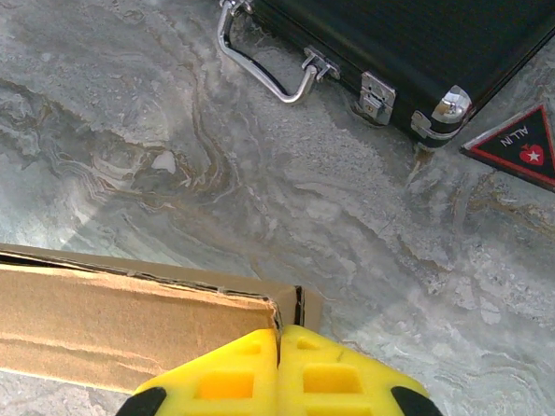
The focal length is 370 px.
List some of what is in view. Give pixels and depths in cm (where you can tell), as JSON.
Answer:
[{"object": "handle", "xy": [263, 65], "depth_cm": 30.5}, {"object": "paper box", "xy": [114, 313]}]

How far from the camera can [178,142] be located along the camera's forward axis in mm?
298

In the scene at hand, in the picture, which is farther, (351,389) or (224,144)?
(224,144)

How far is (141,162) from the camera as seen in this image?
0.980 feet

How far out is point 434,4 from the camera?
0.730 feet

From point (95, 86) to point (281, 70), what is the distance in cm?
17.1

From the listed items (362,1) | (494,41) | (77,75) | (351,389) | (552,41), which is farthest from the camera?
(77,75)

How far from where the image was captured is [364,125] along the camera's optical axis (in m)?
0.276

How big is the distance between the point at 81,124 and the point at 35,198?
7.4 cm

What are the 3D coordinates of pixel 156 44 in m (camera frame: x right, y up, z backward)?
(-0.110, 0.149, -0.330)

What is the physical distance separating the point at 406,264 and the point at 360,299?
3.9 centimetres

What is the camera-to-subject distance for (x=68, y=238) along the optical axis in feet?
0.953

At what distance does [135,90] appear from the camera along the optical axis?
1.050ft

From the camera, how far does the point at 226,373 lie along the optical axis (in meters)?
0.061

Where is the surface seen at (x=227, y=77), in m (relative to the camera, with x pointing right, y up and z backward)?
(-0.042, 0.110, -0.308)

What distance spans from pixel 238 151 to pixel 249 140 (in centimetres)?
1.3

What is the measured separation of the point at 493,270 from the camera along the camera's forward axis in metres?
0.235

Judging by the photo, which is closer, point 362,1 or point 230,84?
point 362,1
